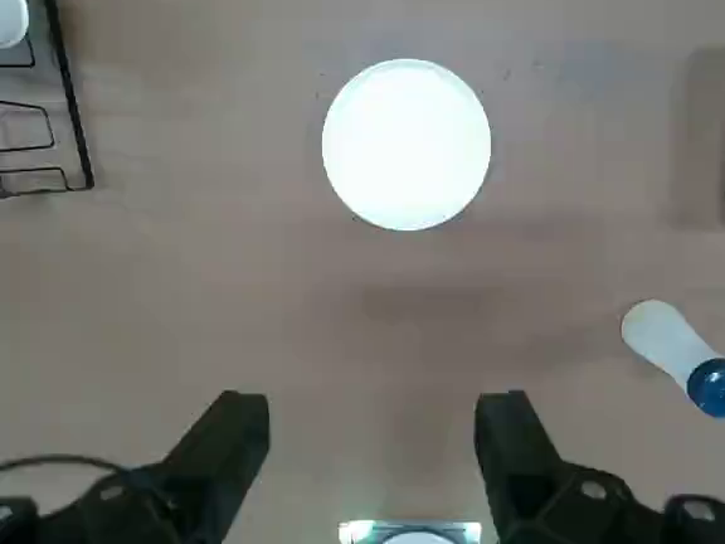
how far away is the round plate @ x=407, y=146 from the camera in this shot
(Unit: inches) 21.5 inches.
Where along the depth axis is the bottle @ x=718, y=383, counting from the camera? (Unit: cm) 43.3 centimeters.
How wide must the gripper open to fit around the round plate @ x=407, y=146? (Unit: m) 0.183 meters.
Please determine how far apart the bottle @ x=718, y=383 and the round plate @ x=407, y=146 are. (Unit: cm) 38.2 centimeters.
